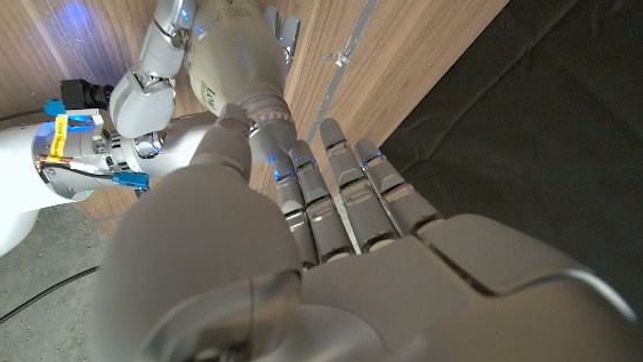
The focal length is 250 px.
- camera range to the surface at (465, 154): 55 centimeters
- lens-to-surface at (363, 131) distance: 63 centimeters
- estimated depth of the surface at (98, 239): 69 centimeters
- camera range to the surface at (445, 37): 45 centimeters
